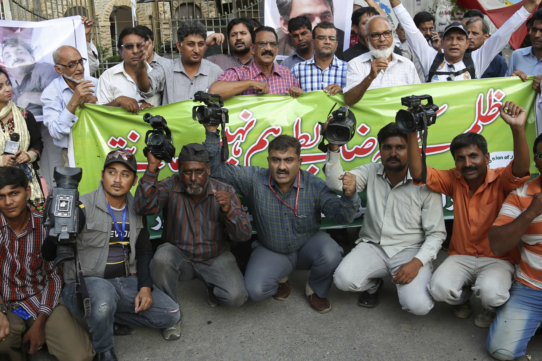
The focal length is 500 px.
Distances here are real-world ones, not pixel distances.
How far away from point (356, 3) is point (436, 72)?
4865mm

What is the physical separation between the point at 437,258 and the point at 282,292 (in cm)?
152

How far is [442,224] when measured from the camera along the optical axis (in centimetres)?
382

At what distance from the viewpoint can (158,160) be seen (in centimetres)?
359

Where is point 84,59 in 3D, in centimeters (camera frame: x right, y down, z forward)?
(-180, -117, 487)

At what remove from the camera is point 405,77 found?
4.67 m

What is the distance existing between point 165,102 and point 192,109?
0.62 meters

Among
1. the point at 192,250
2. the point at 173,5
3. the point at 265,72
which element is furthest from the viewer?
the point at 173,5

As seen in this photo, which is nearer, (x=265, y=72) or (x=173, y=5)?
(x=265, y=72)

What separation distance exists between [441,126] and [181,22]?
8.81 metres

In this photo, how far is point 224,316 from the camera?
3844 mm

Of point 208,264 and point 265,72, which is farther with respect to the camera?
point 265,72

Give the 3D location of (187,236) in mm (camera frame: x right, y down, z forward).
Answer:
(-629, 423, 3860)

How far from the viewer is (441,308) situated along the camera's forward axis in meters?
3.80

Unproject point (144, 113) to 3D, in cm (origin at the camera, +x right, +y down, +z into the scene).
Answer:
(-111, -59, 444)

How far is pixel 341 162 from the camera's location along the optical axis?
4490mm

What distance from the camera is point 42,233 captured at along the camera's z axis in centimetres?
334

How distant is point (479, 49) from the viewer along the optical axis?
192 inches

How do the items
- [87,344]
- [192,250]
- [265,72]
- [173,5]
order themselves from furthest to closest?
1. [173,5]
2. [265,72]
3. [192,250]
4. [87,344]

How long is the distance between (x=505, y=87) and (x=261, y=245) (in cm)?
262

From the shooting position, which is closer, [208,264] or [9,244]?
[9,244]

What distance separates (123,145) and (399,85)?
2.53 meters

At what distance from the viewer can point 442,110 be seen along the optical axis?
4.49 metres
